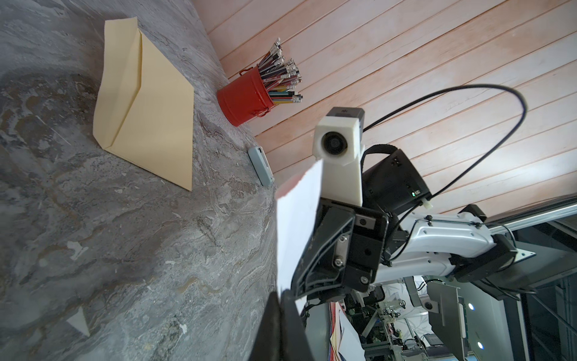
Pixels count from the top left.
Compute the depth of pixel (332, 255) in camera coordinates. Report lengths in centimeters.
16.7 centimeters
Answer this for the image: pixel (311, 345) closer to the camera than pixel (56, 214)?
no
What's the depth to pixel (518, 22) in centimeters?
51.7 centimeters
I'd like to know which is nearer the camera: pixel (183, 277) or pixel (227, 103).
pixel (183, 277)
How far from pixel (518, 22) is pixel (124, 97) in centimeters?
88.5 centimeters
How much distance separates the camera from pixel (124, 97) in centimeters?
24.0 centimeters
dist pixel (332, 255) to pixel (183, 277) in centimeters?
17.1 centimeters
